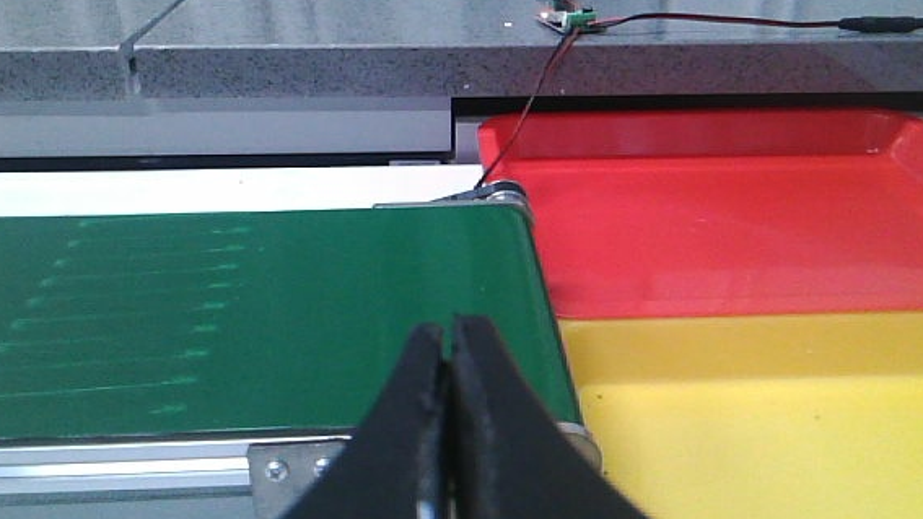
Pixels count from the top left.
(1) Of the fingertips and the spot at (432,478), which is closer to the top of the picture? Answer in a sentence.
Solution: The fingertips are closer to the top edge than the spot at (432,478).
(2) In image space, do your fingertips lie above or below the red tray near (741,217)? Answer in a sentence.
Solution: The fingertips appear below the red tray near (741,217) in the photo.
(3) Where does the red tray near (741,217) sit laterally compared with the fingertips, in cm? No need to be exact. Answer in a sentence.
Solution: Measured left/right from the fingertips, the red tray near (741,217) sits 19 cm to the right.
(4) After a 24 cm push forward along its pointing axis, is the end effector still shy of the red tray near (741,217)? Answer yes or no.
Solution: Yes.
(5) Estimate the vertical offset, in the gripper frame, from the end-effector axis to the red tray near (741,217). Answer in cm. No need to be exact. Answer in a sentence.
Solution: The TCP, moving up or down in the end effector's frame to center on the red tray near (741,217), needs to go 14 cm down.
